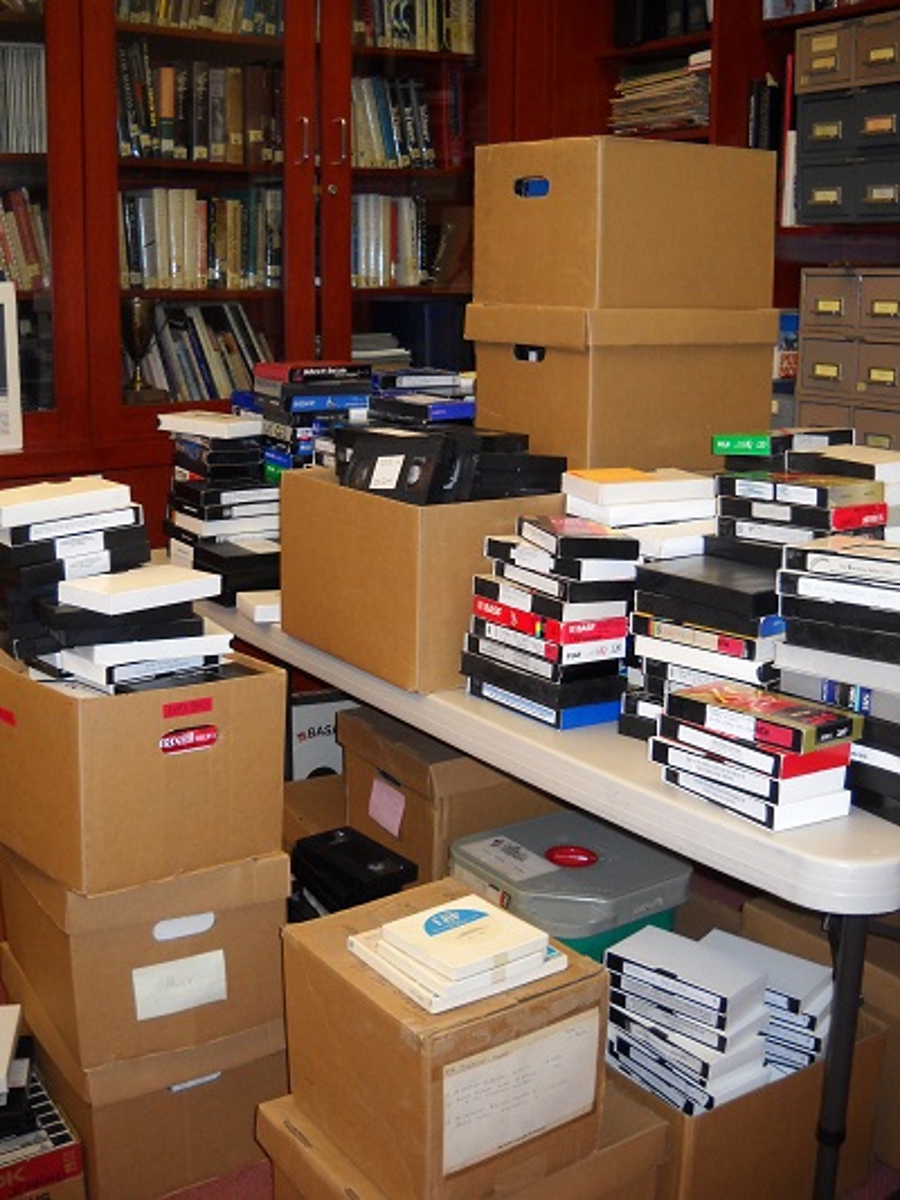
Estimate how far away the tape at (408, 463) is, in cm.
196.4
